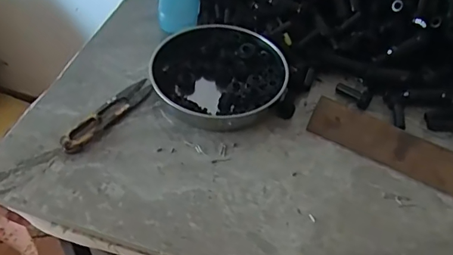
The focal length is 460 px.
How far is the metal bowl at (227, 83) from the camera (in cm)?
48.0
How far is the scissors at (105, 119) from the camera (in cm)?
44.7
